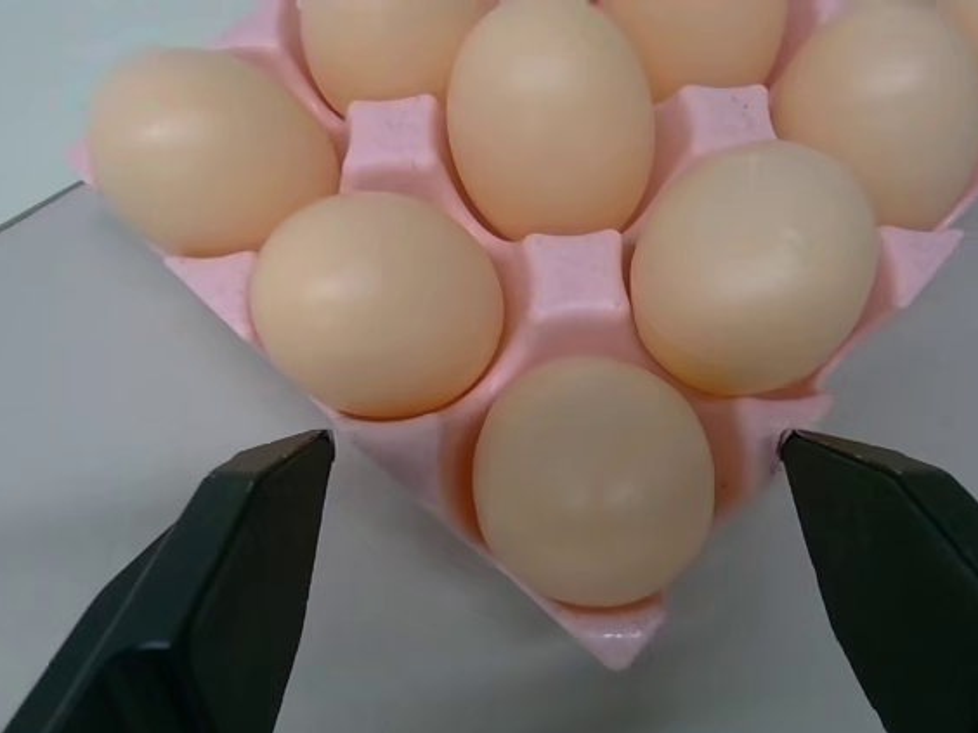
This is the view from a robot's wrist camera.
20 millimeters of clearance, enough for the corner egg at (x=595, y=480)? nope
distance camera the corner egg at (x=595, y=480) ~0.091 meters
